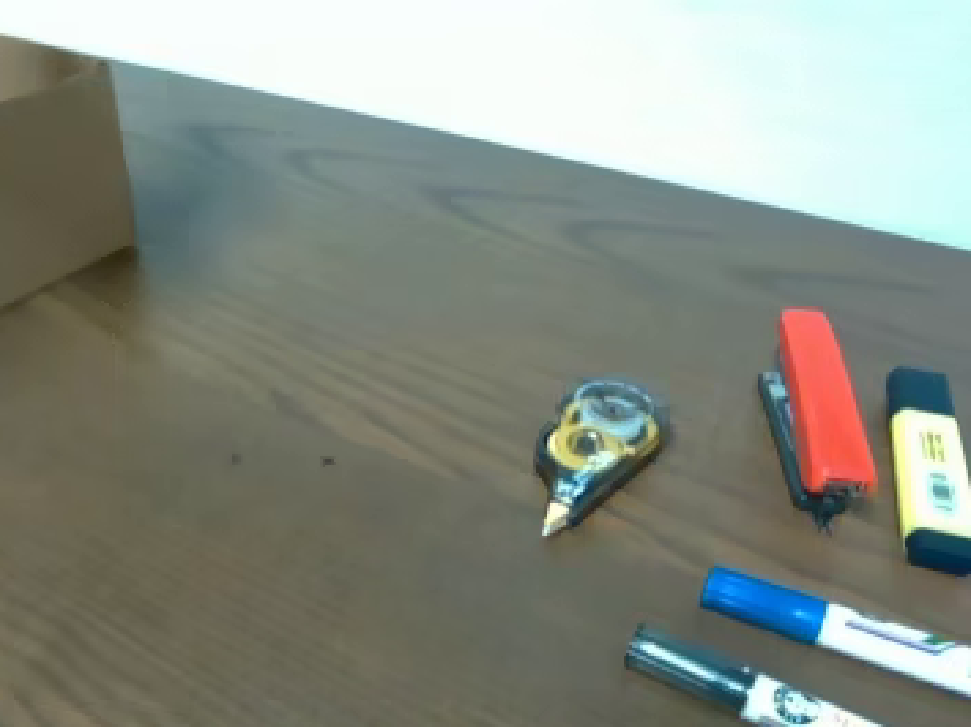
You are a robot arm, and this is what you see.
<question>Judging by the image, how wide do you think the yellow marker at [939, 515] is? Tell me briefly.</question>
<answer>The span of the yellow marker at [939, 515] from edge to edge is 2.8 centimetres.</answer>
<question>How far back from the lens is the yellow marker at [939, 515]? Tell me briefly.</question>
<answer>The estimated depth of the yellow marker at [939, 515] from the camera is 32.6 centimetres.</answer>
